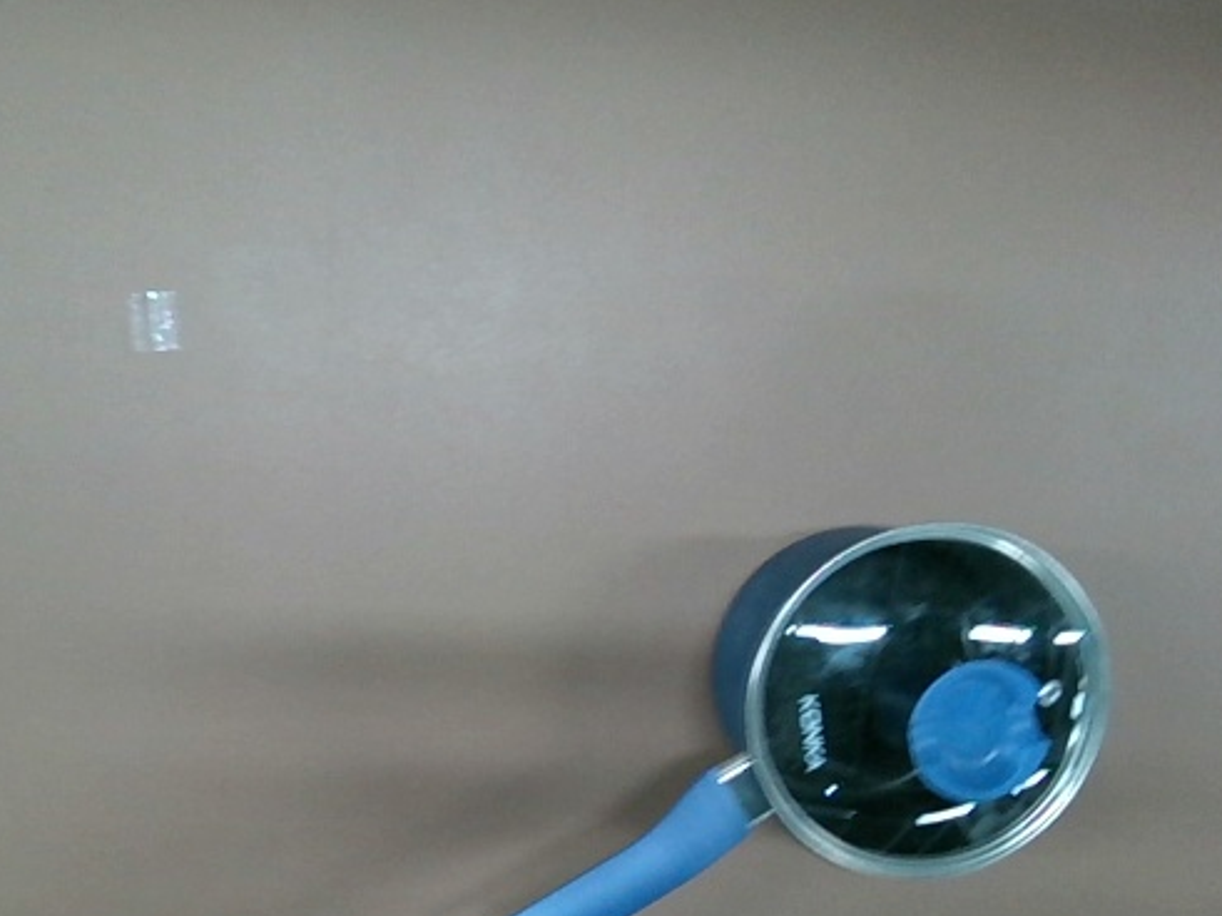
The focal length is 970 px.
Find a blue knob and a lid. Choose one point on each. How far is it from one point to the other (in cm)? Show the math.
Blue knob: at (974, 733), depth ≈ 41.0 cm
Lid: at (929, 683), depth ≈ 44.1 cm
Difference across the image ≈ 1.9 cm
Depth difference = 44.1 − 41.0 = 3.1 cm
Distance = √(difference across the image² + depth difference²) = √(1.9² + 3.1²) = 3.6 cm
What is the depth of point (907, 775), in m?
0.449
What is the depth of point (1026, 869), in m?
0.554
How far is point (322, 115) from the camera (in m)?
0.486
